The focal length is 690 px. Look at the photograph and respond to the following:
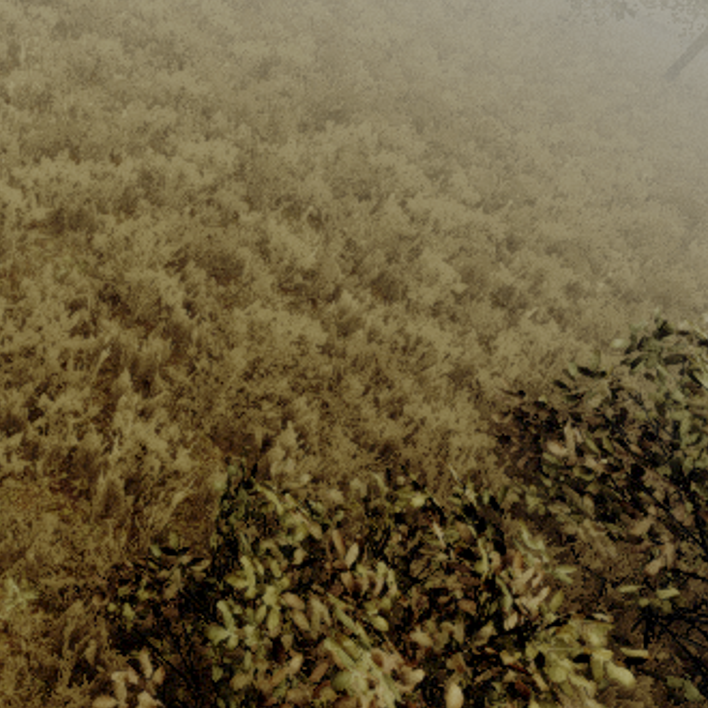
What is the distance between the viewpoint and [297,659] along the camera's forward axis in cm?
209

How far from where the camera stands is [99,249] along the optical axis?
5246 millimetres

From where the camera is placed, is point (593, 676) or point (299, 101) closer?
point (593, 676)

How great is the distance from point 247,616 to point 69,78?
21.4 feet

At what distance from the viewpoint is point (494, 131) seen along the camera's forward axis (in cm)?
1151

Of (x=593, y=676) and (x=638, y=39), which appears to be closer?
(x=593, y=676)

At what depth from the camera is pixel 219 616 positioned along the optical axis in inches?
153

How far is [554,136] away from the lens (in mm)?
13266

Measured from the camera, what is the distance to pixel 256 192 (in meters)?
7.47

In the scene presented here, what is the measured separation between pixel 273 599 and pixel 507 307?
6.38 metres

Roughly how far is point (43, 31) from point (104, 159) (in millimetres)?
2494

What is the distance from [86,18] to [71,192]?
4.27m

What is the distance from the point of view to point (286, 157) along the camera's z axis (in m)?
7.69

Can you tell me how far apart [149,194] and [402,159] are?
3489 mm

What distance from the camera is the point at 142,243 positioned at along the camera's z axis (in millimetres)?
5213

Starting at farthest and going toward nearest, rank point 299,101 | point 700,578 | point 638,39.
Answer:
point 638,39
point 299,101
point 700,578

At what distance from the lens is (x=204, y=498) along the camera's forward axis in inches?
178

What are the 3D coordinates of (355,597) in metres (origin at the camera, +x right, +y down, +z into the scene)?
(-0.02, 0.83, 2.57)

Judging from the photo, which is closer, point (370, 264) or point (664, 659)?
point (664, 659)

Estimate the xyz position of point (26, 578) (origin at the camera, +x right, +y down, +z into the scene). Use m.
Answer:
(-1.81, 1.22, 3.75)

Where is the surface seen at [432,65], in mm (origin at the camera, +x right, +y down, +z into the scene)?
(1510, -5768, 13338)

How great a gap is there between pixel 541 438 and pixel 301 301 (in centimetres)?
249

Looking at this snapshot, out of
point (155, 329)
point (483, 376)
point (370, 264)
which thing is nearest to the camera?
point (155, 329)
